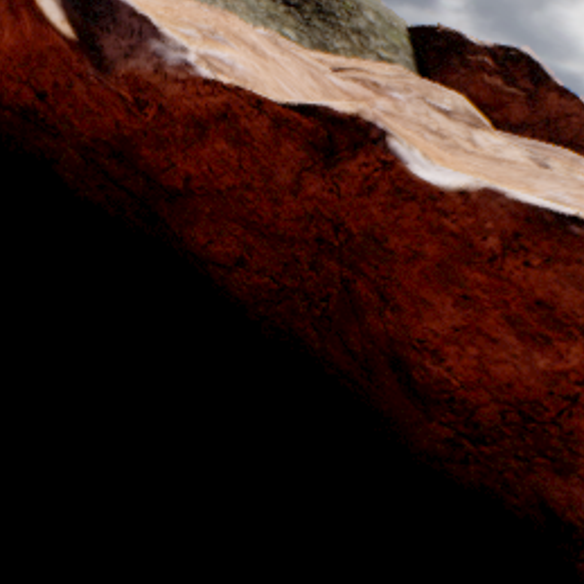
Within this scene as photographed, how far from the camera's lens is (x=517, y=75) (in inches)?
2338

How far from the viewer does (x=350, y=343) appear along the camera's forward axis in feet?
59.1

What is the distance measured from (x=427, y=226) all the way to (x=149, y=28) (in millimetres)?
8517

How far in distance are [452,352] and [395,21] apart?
175 feet

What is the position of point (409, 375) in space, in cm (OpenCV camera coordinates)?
(255, 187, 1680)

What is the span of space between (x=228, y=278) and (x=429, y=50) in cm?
4949

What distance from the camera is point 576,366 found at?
14399 mm

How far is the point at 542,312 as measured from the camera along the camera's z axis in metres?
14.1

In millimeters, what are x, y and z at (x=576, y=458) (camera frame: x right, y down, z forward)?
(5610, 3342, 15405)

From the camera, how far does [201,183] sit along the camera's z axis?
17525 mm

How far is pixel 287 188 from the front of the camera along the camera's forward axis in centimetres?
1655

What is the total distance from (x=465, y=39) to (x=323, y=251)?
50344 millimetres

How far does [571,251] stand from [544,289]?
918mm

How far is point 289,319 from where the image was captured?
1887cm

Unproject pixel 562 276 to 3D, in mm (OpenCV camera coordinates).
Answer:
(4760, -302, 13656)

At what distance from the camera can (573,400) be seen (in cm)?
1470

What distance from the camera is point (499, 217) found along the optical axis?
13762 mm
